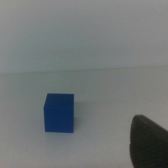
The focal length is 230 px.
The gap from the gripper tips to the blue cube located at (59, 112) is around 278 millimeters.
